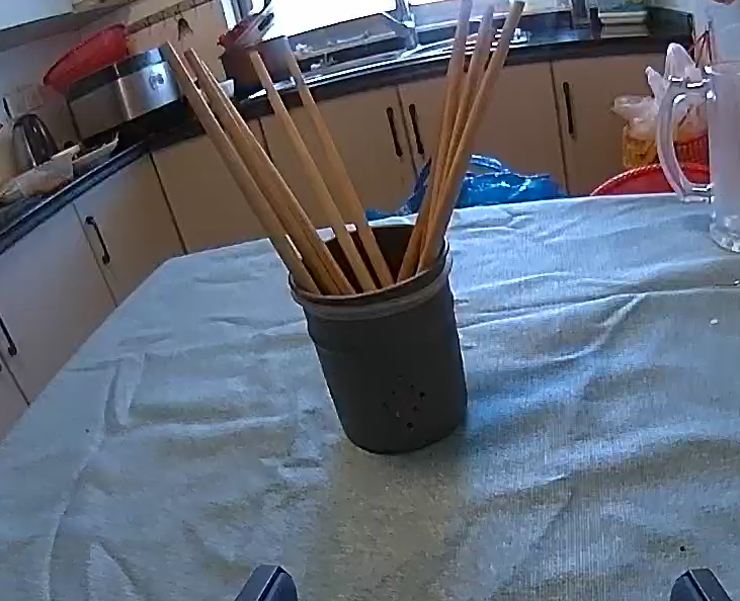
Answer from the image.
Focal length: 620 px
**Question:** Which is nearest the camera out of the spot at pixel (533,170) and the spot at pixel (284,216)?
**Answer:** spot at pixel (284,216)

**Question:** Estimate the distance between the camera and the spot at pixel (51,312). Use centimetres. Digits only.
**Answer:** 127

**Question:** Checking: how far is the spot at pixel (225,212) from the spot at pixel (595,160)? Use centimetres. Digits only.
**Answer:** 99

